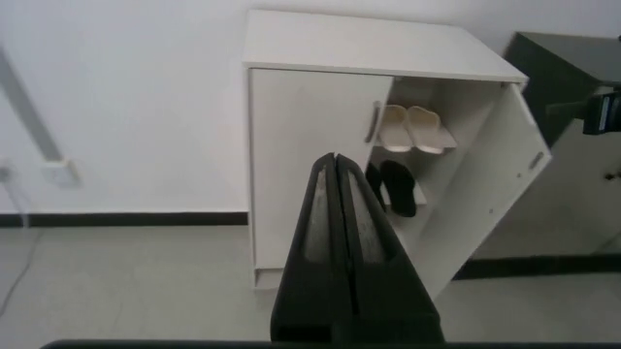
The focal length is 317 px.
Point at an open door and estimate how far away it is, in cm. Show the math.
Location: (505, 184)
Edges: (454, 179), (506, 210)
Apparent size = sqrt((506 - 454)^2 + (210 - 179)^2) = 61 px
True size: about 13.5 cm
Depth = focal length * true size / apparent size = 317 * 13.5 / 61 = 70.2 cm
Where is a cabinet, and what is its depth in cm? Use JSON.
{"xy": [369, 44], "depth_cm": 58.7}
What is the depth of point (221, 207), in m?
1.092
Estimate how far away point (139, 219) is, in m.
1.071
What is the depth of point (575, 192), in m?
0.832
